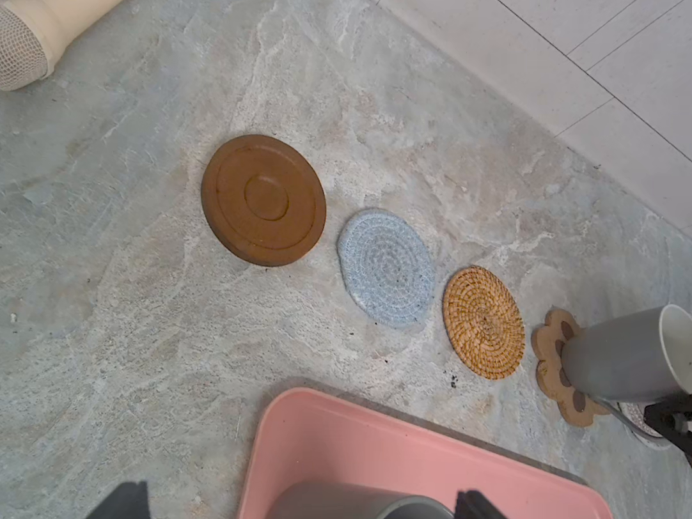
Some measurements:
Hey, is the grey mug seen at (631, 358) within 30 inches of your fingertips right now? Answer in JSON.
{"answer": true}

